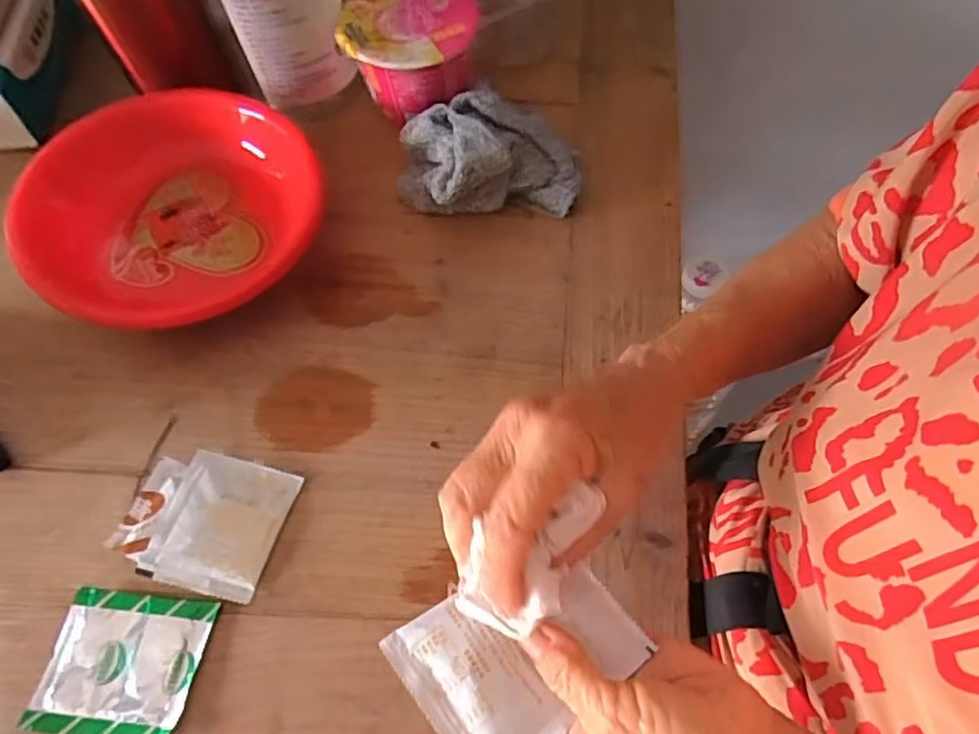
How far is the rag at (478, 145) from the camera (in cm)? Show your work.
Opposite edges: (400, 173), (581, 173)
Actual size ≈ 13.2 cm
Size in the image = 581 − 400 = 181 px
Focal length ≈ 650 px
Depth = focal length × actual size ÷ size in the image = 650 × 13.2 ÷ 181 = 47.4 cm
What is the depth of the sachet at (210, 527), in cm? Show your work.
Opposite edges: (248, 461), (189, 592)
Actual size ≈ 8.5 cm
Size in the image = √((248 − 189)² + (592 − 461)²) = 144 px
Depth = focal length × actual size ÷ size in the image = 650 × 8.5 ÷ 144 = 38.4 cm
